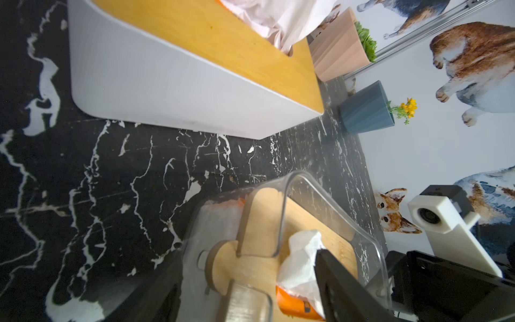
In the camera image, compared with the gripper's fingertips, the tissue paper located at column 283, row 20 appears higher.
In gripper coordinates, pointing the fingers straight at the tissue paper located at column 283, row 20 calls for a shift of 2.9 cm to the right and 11.8 cm up.
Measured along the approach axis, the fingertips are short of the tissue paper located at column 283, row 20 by 13.6 cm.
